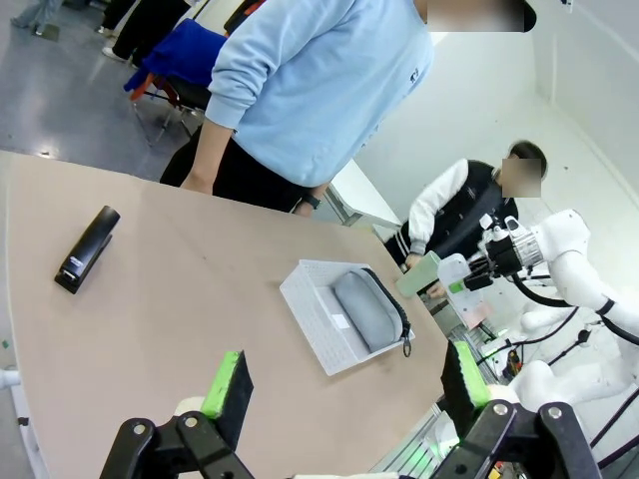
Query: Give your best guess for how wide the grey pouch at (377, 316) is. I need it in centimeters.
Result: The grey pouch at (377, 316): about 10.2cm.
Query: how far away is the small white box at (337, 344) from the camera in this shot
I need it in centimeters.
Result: The camera is 58.9cm from the small white box at (337, 344).
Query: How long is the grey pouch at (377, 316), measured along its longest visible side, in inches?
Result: Probably 7.4in.
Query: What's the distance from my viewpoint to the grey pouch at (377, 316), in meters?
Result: About 0.756m.
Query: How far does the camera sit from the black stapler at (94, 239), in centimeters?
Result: Looks like 37.4cm.
